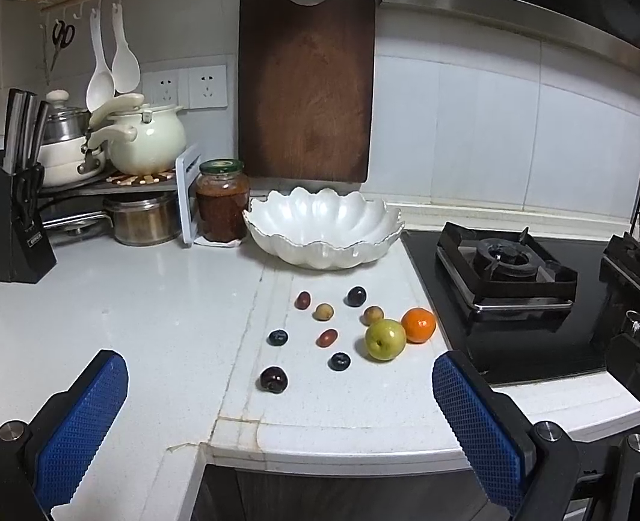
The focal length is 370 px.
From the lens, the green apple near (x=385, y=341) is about 0.401 meters away.
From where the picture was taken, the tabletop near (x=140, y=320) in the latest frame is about 0.458 meters away.
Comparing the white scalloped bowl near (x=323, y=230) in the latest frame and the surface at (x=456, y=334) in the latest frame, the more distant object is the white scalloped bowl near (x=323, y=230) in the latest frame.
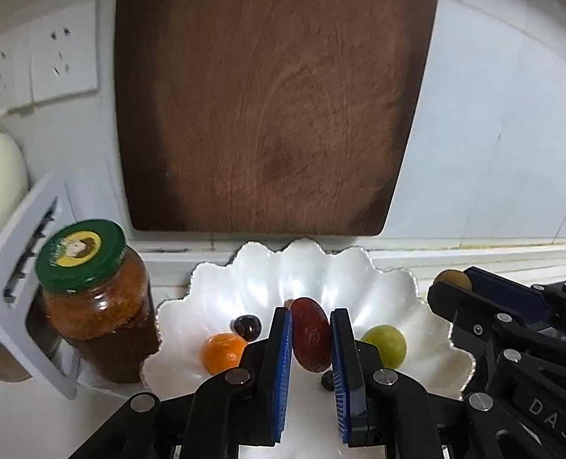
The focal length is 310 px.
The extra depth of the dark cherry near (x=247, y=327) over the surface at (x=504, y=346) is 0.211 meters.
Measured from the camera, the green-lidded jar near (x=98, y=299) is 0.201 meters away.
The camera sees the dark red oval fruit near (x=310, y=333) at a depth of 0.119 meters.
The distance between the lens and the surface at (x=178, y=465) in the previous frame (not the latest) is 0.274 meters.
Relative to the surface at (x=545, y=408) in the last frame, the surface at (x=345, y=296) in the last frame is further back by 0.295 meters.
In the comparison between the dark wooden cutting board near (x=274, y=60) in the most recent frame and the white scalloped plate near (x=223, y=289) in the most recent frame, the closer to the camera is the dark wooden cutting board.
